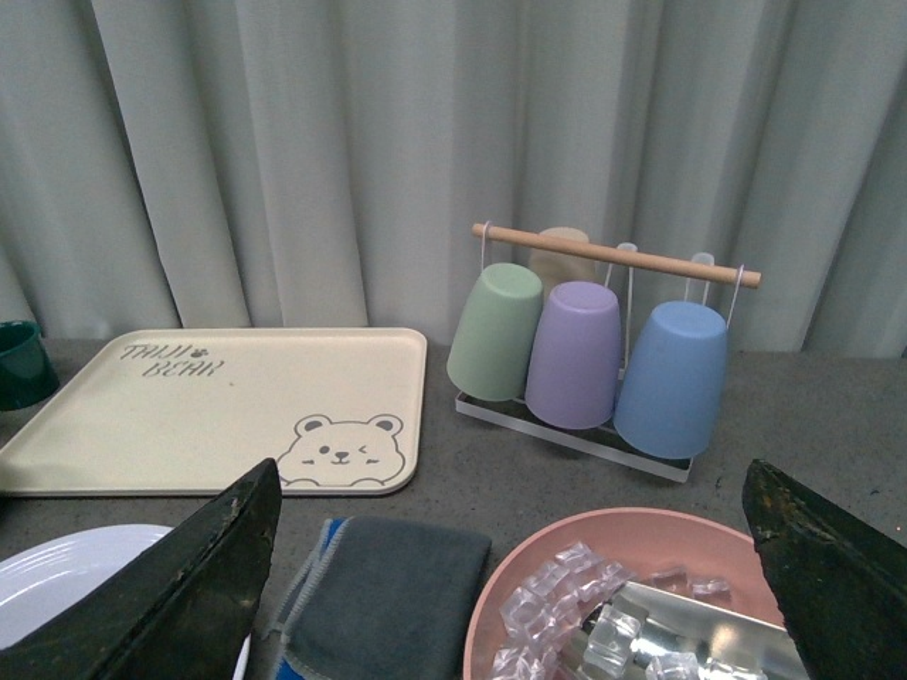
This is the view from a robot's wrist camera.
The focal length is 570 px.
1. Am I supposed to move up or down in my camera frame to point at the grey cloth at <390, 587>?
The gripper should go down.
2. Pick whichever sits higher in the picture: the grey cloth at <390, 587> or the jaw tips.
The jaw tips are higher in the picture.
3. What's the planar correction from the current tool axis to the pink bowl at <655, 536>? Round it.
It's 4 inches to the right and 8 inches down in the gripper's frame.
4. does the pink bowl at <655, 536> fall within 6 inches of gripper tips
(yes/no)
No.
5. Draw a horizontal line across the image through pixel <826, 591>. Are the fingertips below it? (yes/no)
No.
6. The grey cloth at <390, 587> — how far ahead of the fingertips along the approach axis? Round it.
Looks like 7 inches.
